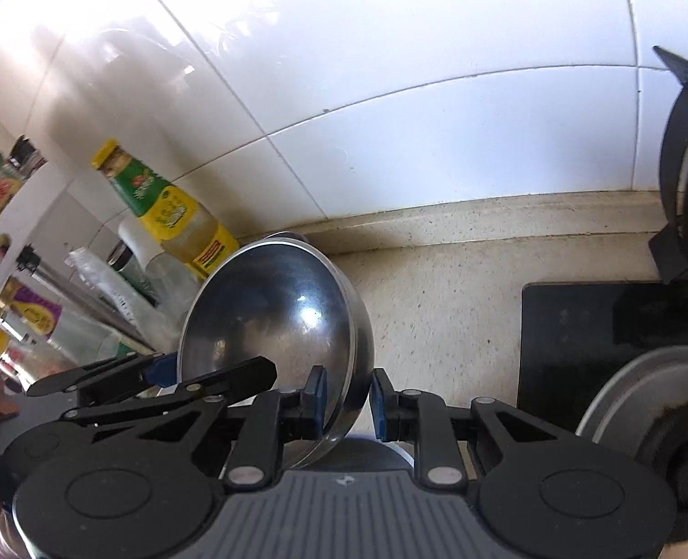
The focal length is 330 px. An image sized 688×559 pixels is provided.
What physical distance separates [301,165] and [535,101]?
223mm

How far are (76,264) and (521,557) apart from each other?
1.425ft

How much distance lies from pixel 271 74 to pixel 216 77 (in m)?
0.054

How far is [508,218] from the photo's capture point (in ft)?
0.953

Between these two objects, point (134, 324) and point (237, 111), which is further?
point (134, 324)

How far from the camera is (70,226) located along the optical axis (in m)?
0.447

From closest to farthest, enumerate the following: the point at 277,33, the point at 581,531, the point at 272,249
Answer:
the point at 581,531 → the point at 272,249 → the point at 277,33

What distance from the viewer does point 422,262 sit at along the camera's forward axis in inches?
13.39

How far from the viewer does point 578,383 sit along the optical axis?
0.202m

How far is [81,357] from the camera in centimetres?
27.1

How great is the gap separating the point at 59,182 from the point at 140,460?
1.238 ft

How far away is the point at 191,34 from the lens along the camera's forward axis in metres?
0.209

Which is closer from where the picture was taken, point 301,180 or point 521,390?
point 521,390

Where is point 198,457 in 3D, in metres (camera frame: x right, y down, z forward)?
(-0.030, 0.037, 0.059)

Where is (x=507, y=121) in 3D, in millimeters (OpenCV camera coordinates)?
(129, -126, 224)

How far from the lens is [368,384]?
0.405 ft

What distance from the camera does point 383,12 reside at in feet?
0.588
